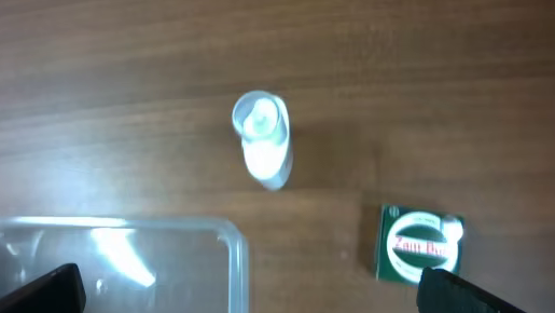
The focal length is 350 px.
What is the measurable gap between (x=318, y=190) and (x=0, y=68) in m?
0.396

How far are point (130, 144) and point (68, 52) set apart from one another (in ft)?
0.465

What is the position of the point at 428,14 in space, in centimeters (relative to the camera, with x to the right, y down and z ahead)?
(15.3, -14.4, 36.0)

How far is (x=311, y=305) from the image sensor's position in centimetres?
31.4

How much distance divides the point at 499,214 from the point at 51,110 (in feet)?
1.522

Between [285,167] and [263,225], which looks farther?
[263,225]

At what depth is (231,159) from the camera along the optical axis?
0.347 metres

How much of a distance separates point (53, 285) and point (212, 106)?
295 mm

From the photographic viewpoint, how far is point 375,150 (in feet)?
1.103

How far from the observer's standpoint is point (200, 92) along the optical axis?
0.364m

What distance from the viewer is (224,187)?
34.2cm

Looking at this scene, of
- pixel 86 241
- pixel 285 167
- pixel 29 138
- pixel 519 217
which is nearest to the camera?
pixel 285 167

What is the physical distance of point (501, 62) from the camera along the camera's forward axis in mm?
343

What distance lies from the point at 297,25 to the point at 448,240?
0.250 m

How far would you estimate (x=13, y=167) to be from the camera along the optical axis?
1.203 ft

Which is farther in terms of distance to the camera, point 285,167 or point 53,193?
point 53,193

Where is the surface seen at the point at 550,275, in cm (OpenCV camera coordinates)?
(22.8, 10.0, 30.3)

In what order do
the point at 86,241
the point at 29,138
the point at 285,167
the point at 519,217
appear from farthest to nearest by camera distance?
the point at 29,138 → the point at 86,241 → the point at 519,217 → the point at 285,167

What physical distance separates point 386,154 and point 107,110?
0.294 meters

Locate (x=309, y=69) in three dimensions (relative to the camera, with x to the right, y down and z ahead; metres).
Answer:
(0.032, -0.088, 0.358)

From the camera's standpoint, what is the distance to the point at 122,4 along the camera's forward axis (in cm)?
39.5

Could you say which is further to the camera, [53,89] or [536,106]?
[53,89]

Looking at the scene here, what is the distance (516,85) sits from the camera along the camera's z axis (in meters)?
0.338
